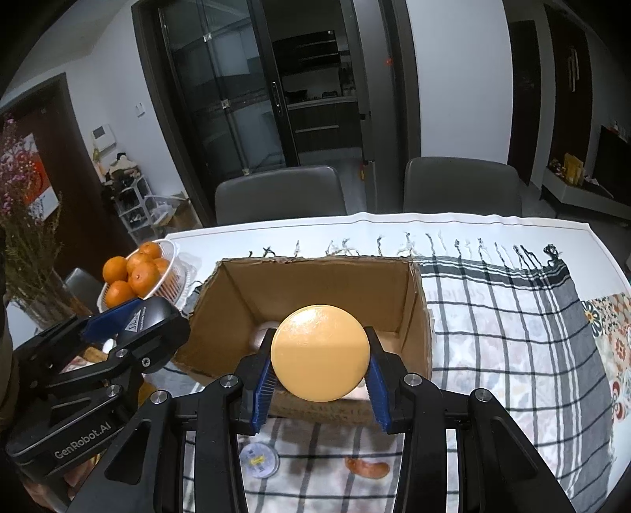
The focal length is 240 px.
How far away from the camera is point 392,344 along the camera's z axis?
317mm

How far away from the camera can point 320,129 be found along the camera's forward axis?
9.187 ft

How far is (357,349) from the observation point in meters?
0.092

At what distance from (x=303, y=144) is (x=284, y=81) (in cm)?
103.3

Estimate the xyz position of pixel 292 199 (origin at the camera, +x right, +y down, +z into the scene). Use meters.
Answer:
(-0.069, -0.185, 0.599)

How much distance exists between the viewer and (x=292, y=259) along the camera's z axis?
266mm

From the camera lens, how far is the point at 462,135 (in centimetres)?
100.4

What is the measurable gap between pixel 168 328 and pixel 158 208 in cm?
174.7

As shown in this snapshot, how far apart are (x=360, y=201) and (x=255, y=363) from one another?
6.841 ft

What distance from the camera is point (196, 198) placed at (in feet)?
5.061

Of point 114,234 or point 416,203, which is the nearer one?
point 416,203

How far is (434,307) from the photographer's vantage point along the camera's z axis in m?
0.354

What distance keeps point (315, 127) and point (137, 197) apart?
7.787ft

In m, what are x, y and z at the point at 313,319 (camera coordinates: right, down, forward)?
(-0.002, 0.019, 0.096)

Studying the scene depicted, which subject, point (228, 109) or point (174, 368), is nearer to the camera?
point (174, 368)

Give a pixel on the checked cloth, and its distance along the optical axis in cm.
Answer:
[513, 315], 30.5 cm

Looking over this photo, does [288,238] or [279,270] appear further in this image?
[288,238]

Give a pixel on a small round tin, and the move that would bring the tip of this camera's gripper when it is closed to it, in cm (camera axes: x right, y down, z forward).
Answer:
[259,460], offset (-7.3, 19.0, 9.2)

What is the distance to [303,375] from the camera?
88mm

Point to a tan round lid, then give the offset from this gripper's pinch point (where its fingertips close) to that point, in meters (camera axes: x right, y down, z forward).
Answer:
(320, 352), offset (-0.001, -0.006, -0.039)
